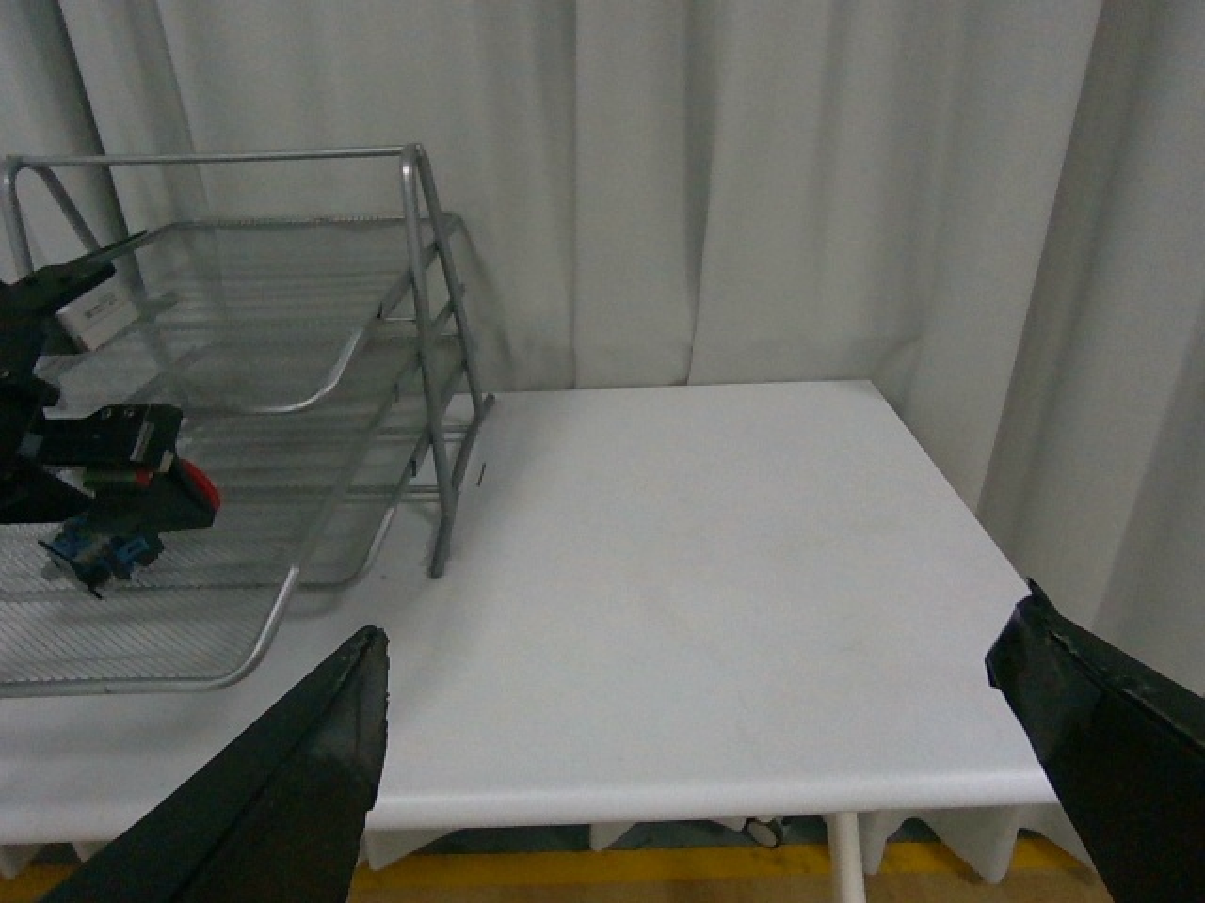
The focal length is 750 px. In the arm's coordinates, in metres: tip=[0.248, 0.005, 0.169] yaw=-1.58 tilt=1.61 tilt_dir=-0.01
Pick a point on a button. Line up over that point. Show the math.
Button: at (200, 484)
Where the gripper would land: below the image
Gap right in the image ~ -0.204 m
Gap up in the image ~ 0.229 m
Image right, in the arm's axes = (cos(yaw), sin(yaw)) = (cos(-1.58), sin(-1.58)) = (-0.009, -1.000)
Image up, in the arm's axes = (-sin(yaw), cos(yaw)) = (1.000, -0.009)
Move = gap right * image right + gap up * image up = -0.204 * (-0.009, -1.000) + 0.229 * (1.000, -0.009) = (0.231, 0.202) m
Goal = tip + move = (0.248, 0.005) + (0.231, 0.202) = (0.479, 0.207) m
Length of the move = sqrt(0.231**2 + 0.202**2) = 0.307 m
Lined up before moving (within 0.02 m)? 0.307 >= 0.02, so no
